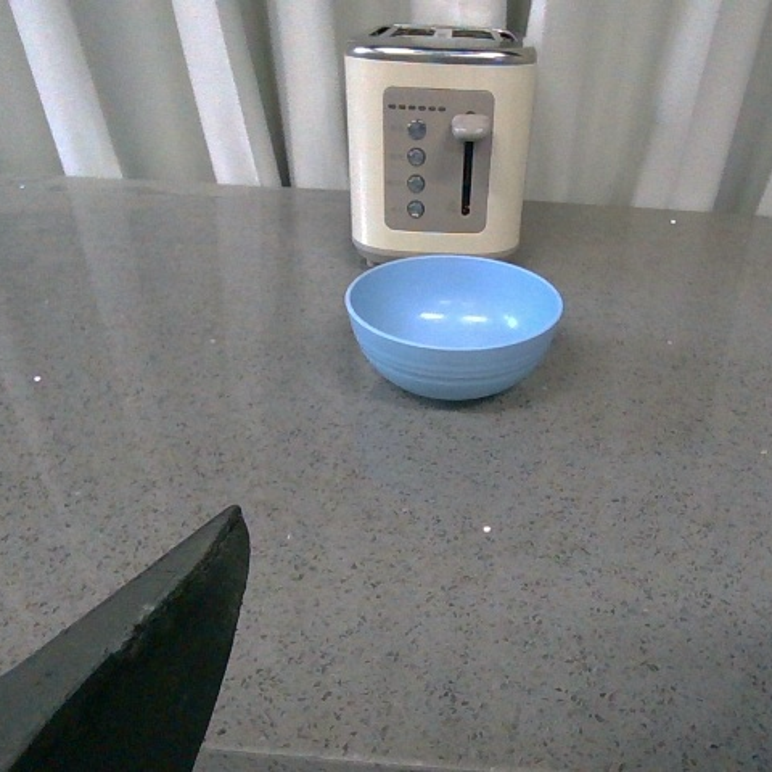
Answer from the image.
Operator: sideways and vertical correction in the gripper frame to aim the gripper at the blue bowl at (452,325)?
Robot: It's 0.2 inches left and 4.7 inches down in the gripper's frame.
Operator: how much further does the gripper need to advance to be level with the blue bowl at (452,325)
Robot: 13.8 inches from the fingertips.
